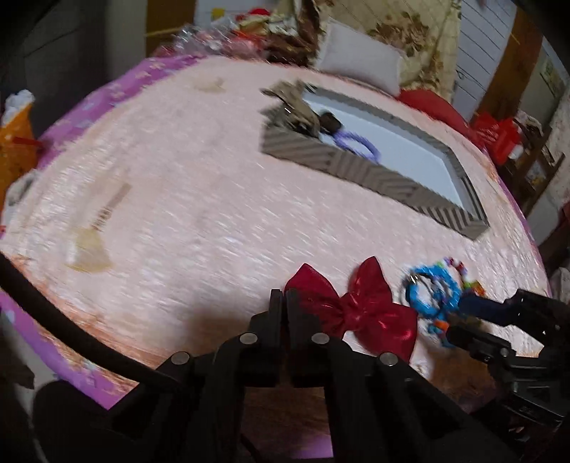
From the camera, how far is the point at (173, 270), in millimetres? 146 millimetres or so.
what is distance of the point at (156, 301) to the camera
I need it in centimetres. Roughly 13.1 centimetres from the viewpoint.
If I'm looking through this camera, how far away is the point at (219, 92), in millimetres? 341 millimetres.
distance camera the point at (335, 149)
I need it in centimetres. 20.8 centimetres from the camera.
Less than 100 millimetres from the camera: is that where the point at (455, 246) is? Nope.
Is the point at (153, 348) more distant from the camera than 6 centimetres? Yep.
